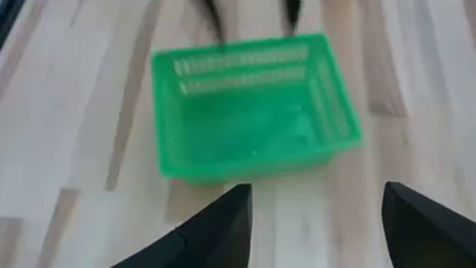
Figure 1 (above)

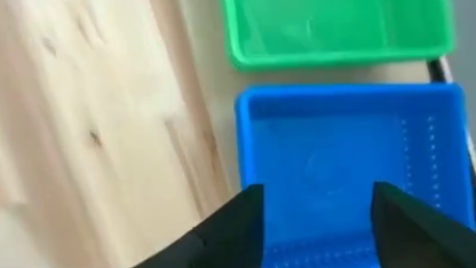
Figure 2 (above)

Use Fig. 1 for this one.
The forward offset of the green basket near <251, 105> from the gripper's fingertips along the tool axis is 25.2 centimetres.
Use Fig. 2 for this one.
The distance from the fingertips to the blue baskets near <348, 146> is 19.3 centimetres.
